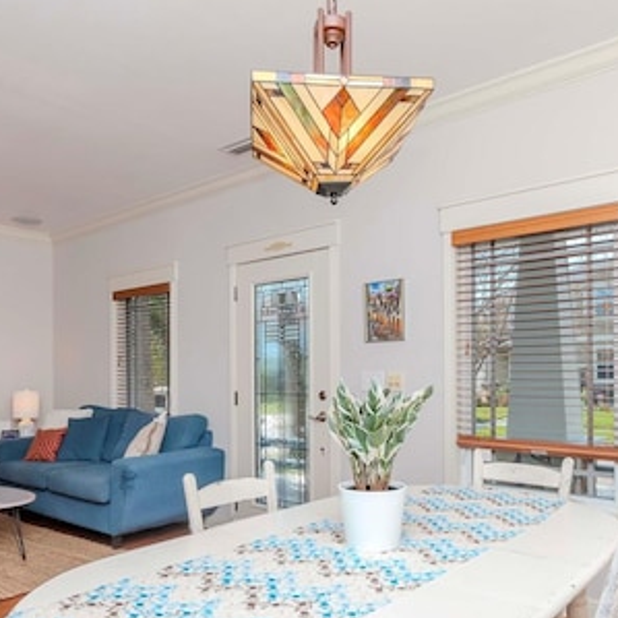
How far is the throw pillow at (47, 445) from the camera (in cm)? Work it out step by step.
Edges: (24, 459), (65, 428)
True size ≈ 43.1 cm
Size in the image = √((65 − 24)² + (459 − 428)²) = 51 px
Focal length ≈ 620 px
Distance = focal length × true size ÷ size in the image = 620 × 43.1 ÷ 51 = 524.0 cm
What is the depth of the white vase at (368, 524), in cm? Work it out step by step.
Edges: (371, 490), (371, 555)
True size ≈ 16.4 cm
Size in the image = 555 − 490 = 65 px
Distance = focal length × true size ÷ size in the image = 620 × 16.4 ÷ 65 = 156.4 cm
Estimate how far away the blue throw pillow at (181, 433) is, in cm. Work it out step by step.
Edges: (163, 434), (209, 433)
True size ≈ 34.0 cm
Size in the image = √((209 − 163)² + (434 − 433)²) = 46 px
Distance = focal length × true size ÷ size in the image = 620 × 34.0 ÷ 46 = 458.3 cm
